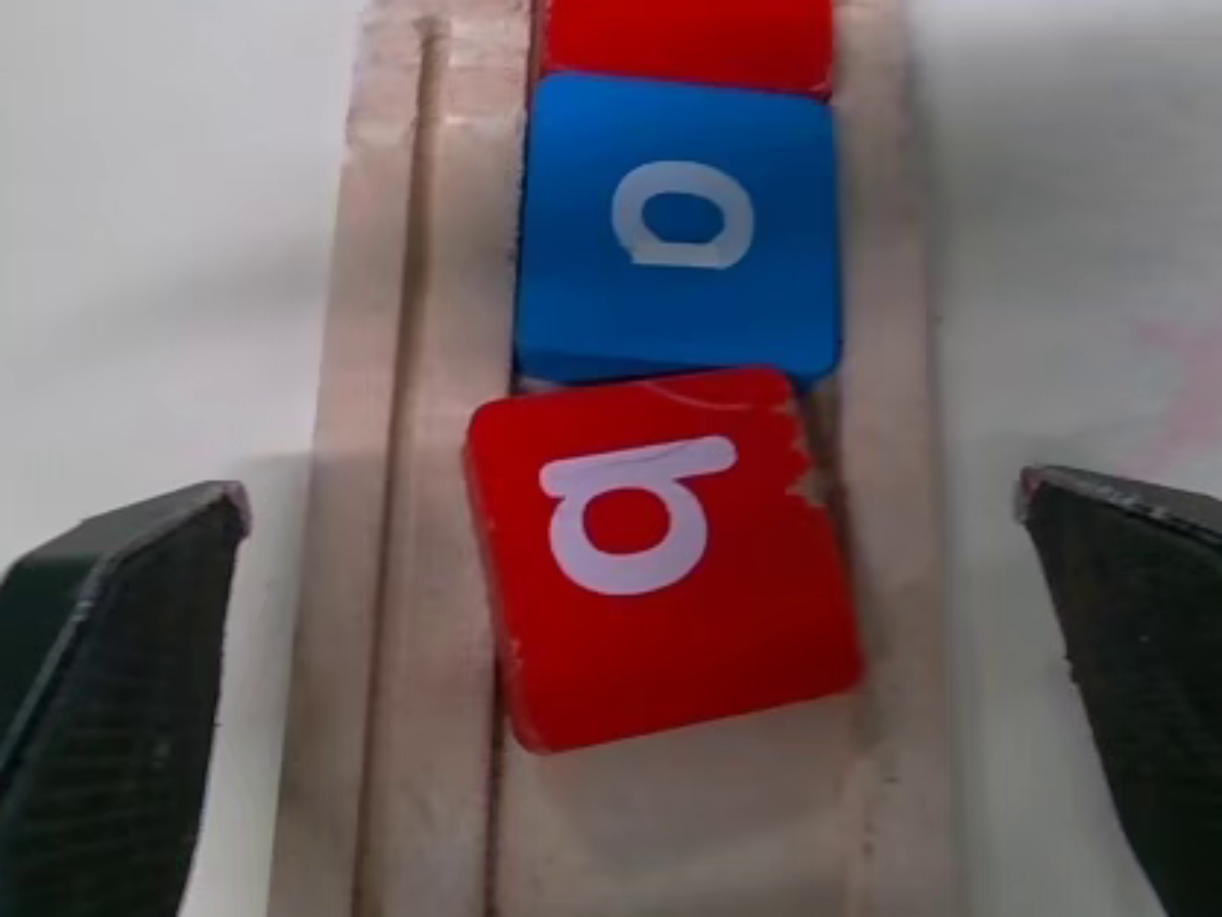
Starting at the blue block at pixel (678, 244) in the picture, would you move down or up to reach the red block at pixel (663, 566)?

Down

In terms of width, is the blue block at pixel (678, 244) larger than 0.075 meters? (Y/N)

N

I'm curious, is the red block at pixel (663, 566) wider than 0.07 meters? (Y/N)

N

